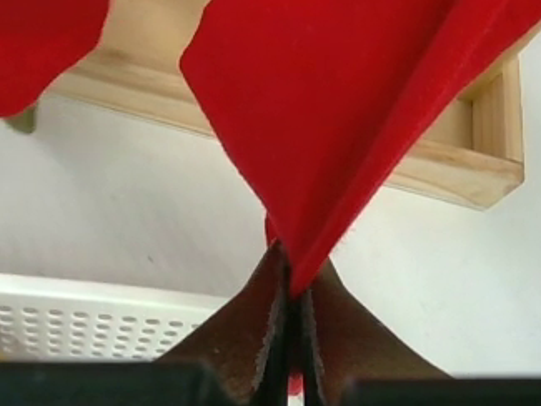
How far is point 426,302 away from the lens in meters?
0.456

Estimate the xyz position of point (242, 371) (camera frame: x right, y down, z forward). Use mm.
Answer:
(-3, 20, 78)

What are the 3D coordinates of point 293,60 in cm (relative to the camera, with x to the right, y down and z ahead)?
(0.4, -2.7, 12.2)

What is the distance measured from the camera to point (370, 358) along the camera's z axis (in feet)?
0.270

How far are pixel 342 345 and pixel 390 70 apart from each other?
4.5 centimetres

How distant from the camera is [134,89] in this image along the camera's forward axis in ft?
1.375

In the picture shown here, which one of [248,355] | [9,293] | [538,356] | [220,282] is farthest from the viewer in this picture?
[538,356]

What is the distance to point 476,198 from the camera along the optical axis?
0.485 meters

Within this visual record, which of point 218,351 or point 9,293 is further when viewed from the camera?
point 9,293

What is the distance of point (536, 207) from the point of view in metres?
0.516

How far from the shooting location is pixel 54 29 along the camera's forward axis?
288 mm

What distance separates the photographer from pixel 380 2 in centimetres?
10.7

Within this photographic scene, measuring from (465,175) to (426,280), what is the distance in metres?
0.079

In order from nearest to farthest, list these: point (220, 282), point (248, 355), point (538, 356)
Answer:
point (248, 355) < point (220, 282) < point (538, 356)

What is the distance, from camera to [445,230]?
0.483 m

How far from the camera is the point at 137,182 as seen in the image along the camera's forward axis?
0.434 meters

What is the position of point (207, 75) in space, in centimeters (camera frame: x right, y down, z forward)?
(-1.4, -2.8, 14.2)

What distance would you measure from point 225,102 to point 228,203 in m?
0.309

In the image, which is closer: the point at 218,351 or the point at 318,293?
the point at 218,351

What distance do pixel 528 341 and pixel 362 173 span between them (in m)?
0.413

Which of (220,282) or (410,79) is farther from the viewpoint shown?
(220,282)

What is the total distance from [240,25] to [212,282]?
300mm

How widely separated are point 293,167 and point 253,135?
0.014 m
